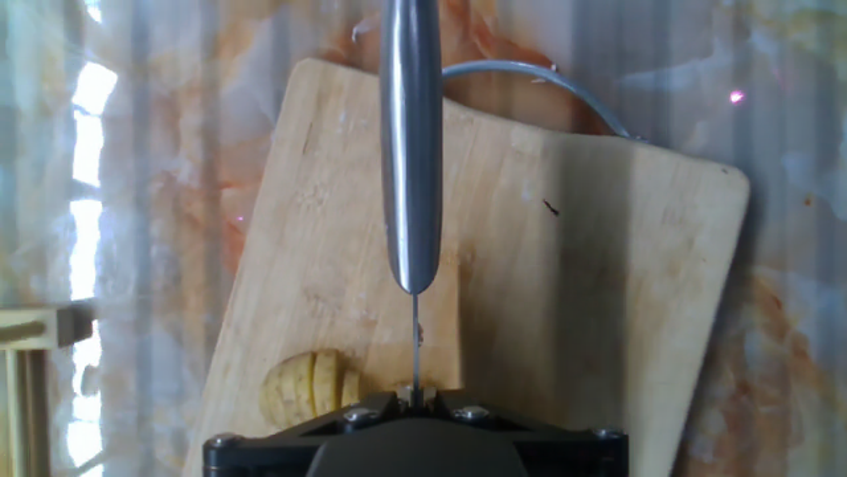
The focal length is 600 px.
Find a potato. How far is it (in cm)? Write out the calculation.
Pixel: (315, 388)
Edges: (258, 403), (351, 370)
Apparent size = √((351 − 258)² + (403 − 370)²) = 99 px
Actual size ≈ 4.9 cm
Depth = focal length × actual size ÷ apparent size = 600 × 4.9 ÷ 99 = 29.7 cm
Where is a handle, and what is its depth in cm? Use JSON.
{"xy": [412, 146], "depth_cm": 15.3}
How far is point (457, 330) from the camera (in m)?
0.300
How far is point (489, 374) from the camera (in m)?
0.299
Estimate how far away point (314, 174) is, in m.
0.306
